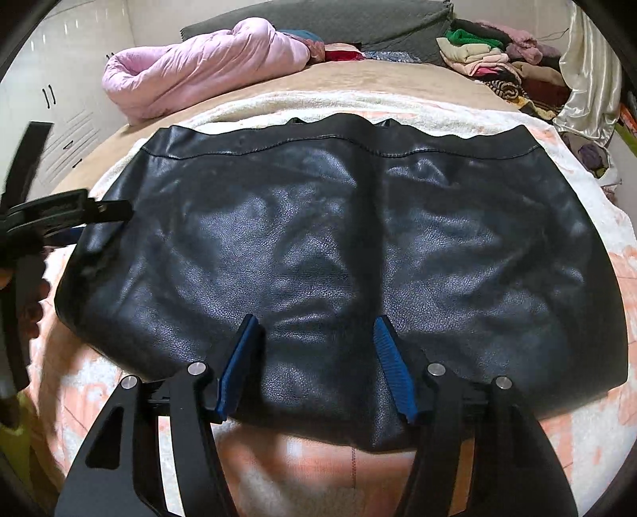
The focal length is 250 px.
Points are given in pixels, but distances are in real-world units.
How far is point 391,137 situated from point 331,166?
2.80 inches

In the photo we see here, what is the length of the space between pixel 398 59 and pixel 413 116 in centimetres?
141.3

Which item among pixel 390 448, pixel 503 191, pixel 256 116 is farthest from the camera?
pixel 256 116

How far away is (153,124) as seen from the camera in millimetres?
641

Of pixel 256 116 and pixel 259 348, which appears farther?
pixel 256 116

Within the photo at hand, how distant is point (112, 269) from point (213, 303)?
0.343 feet

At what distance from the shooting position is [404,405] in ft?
0.213

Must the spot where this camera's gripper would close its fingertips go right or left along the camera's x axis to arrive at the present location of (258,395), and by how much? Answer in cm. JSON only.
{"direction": "left", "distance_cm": 2.7}

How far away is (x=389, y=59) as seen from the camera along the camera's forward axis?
111.9 cm

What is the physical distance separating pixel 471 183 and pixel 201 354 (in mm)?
207

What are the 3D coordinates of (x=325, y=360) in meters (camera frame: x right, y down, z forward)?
(0.004, 0.044, 0.102)

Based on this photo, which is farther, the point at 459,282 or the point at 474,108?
the point at 474,108

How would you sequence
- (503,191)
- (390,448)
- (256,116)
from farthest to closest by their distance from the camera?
(256,116) > (503,191) > (390,448)

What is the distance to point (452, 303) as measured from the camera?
0.110m

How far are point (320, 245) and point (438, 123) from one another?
33.1cm

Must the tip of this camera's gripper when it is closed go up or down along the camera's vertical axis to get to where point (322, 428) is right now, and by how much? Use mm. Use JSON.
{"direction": "down", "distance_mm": 37}

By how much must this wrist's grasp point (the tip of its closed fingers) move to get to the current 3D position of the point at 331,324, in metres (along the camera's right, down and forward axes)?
(0.005, -0.008, -0.020)

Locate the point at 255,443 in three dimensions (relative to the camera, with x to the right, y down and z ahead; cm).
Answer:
(-3.0, 8.9, 9.2)

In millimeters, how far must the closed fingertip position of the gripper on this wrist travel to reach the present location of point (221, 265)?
65

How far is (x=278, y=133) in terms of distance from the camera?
0.197 metres

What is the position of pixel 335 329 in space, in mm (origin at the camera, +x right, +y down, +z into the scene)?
(8, 31, 108)

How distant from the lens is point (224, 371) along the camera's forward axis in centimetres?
7.2

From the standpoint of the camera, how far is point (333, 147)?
16.8 cm

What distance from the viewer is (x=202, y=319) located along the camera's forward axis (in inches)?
4.52

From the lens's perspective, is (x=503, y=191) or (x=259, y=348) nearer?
(x=259, y=348)

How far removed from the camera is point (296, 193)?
153mm

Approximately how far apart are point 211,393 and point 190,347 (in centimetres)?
5.3
